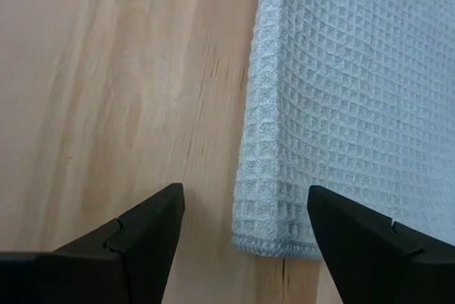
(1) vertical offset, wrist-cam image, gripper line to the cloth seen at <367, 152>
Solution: 1.0 centimetres up in the tool frame.
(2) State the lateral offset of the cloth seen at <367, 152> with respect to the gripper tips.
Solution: Just about 6.3 centimetres right.
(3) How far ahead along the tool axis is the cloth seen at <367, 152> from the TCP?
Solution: Still 3.3 centimetres.
